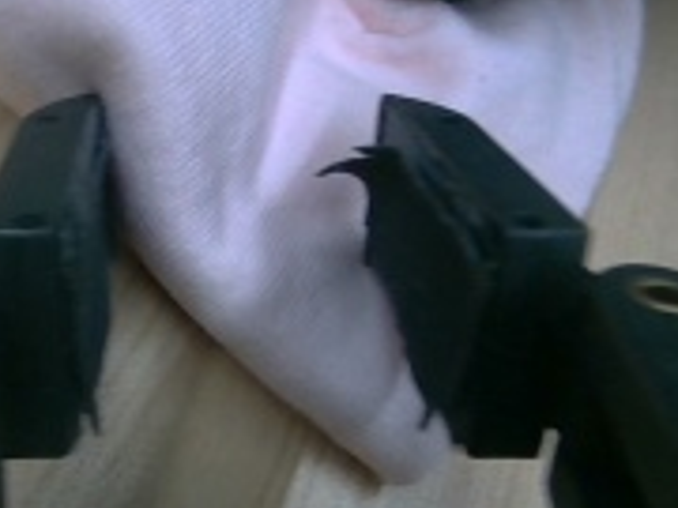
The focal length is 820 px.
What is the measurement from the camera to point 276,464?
0.11 metres

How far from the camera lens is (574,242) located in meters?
0.07

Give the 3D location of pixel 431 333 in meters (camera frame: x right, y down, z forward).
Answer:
(0.008, 0.007, 0.081)

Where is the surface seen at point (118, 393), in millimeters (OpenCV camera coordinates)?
(-28, 17, 101)

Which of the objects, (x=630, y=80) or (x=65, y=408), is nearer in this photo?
(x=65, y=408)

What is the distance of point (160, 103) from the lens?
0.09 meters

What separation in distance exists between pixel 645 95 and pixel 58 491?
12.3cm

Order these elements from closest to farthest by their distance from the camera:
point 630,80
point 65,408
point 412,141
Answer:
1. point 65,408
2. point 412,141
3. point 630,80

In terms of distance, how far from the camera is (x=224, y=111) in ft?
0.30

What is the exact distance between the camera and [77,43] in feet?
0.28

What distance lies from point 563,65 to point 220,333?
2.36 inches

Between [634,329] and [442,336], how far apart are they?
0.058 feet

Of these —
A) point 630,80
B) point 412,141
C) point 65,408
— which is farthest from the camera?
point 630,80

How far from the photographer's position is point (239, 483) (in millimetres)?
103

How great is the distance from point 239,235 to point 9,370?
3.5 cm

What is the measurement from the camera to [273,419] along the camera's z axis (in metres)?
0.11

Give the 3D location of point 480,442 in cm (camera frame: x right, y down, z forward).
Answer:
(1.2, 1.6, 7.7)

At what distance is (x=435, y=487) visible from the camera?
11.3cm

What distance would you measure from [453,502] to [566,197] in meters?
0.04

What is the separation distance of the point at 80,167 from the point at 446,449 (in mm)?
62

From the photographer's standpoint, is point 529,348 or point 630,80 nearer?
point 529,348

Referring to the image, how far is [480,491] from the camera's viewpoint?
0.380ft
